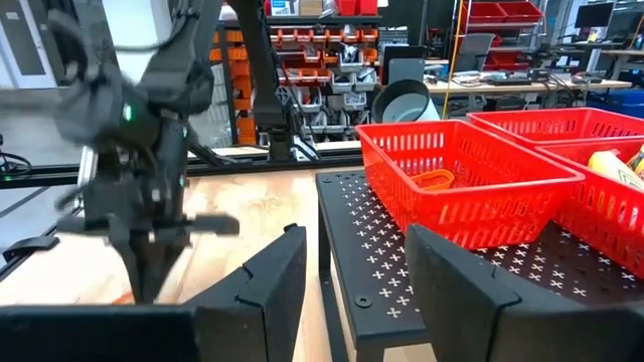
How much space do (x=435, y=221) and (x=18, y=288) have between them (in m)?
0.494

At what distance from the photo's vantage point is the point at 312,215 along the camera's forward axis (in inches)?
21.33

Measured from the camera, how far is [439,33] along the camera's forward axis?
13.164ft

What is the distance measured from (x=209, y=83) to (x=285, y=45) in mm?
1902

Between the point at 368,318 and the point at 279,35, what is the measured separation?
2.178 m

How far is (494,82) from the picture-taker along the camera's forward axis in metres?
2.329

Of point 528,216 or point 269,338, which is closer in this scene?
point 269,338

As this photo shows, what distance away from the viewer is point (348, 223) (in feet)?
0.865

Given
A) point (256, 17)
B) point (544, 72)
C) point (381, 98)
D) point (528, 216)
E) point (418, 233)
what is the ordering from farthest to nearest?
point (544, 72), point (381, 98), point (256, 17), point (528, 216), point (418, 233)

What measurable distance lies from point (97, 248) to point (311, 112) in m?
1.910

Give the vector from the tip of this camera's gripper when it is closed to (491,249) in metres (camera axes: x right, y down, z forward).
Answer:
(0.106, 0.028, 0.115)

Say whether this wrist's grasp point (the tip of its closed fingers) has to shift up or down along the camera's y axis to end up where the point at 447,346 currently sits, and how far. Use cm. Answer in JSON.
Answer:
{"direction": "down", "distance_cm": 2.1}

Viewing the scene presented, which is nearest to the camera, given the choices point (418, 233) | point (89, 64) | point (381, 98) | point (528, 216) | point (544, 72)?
point (418, 233)

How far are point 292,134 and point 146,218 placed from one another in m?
0.444

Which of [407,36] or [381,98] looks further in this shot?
[407,36]

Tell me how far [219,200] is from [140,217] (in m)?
0.291

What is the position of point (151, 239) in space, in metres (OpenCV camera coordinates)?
(-0.172, 0.057, 0.324)

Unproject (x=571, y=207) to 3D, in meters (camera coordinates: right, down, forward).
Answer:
(0.179, 0.018, 0.234)

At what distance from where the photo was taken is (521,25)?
11.833ft

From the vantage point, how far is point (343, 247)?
0.235 m

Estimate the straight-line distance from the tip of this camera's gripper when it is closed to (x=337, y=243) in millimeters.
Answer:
133

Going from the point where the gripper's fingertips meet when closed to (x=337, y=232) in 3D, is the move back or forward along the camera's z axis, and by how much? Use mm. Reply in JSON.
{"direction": "forward", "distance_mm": 143}

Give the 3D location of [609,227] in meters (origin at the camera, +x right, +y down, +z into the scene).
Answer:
(0.183, 0.029, 0.207)

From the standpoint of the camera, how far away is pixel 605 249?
215 millimetres

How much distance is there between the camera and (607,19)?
3.777 meters

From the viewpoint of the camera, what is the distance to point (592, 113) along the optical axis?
360 mm

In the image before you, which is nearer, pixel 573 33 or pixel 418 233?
pixel 418 233
